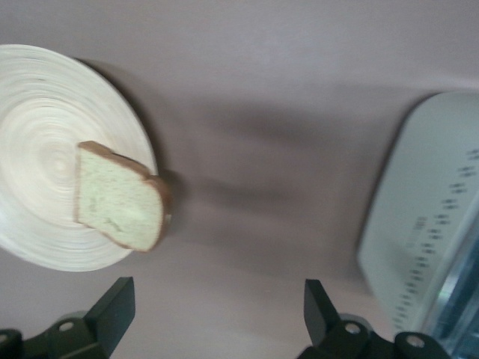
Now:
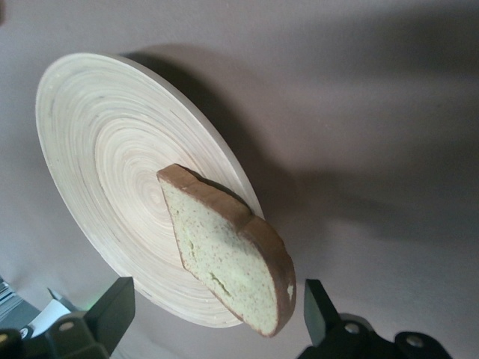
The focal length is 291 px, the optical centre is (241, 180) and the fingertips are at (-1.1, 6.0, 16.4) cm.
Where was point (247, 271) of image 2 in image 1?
[144, 207]
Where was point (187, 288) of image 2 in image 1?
[69, 243]
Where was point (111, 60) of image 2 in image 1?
[70, 61]
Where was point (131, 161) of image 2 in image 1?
[45, 132]
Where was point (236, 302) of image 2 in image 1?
[126, 234]
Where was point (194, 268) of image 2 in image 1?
[90, 219]
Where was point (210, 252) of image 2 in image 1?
[114, 200]
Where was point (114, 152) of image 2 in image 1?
[29, 122]
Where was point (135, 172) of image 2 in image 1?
[46, 142]
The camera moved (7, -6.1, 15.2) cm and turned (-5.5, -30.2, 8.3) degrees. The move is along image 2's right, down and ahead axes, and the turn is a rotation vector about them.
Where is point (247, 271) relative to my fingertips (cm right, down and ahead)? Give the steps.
Match in image 1: (144, 207)
Lens distortion: small
Without the rotation = (144, 207) rotated by (5.5, 30.2, -8.3) degrees = (304, 180)
Parallax in y = 180 - 271 = -91 px
Pixels from centre = 180 - 180 = 0 px
Depth = (focal length * move down - pixels from centre * move ahead) / parallax = (291 * (-6.1) - 0 * 15.2) / (-91) = (-1775.1 - 0) / (-91) = -1775.1 / (-91) = 19.5 cm
Right of the camera = (x - centre x) * depth / focal length = (247 - 241) * 19.5 / 291 = 0.4 cm
Down from the camera = (y - centre y) * depth / focal length = (271 - 180) * 19.5 / 291 = 6.1 cm
Offset = (right, down, depth) - fingertips = (0.4, 6.1, 19.5) - (-1.1, 6.0, 16.4) = (1.5, 0.1, 3.1) cm
Is that point where the fingertips would close? no
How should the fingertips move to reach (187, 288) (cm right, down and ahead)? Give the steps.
Match in image 1: (69, 243)
Lens distortion: small
Without the rotation = (69, 243) rotated by (5.5, 30.2, -8.3) degrees = (247, 218)
Parallax in y = 218 - 288 = -70 px
Pixels from centre = 218 - 180 = 38 px
Depth = (focal length * move down - pixels from centre * move ahead) / parallax = (291 * (-6.1) - 38 * 15.2) / (-70) = (-1775.1 - 577.6) / (-70) = -2352.7 / (-70) = 33.6 cm
Right of the camera = (x - centre x) * depth / focal length = (187 - 241) * 33.6 / 291 = -6.2 cm
Down from the camera = (y - centre y) * depth / focal length = (288 - 180) * 33.6 / 291 = 12.5 cm
Offset = (right, down, depth) - fingertips = (-6.2, 12.5, 33.6) - (-1.1, 6.0, 16.4) = (-5.1, 6.5, 17.2) cm
Is that point where the fingertips would close? no
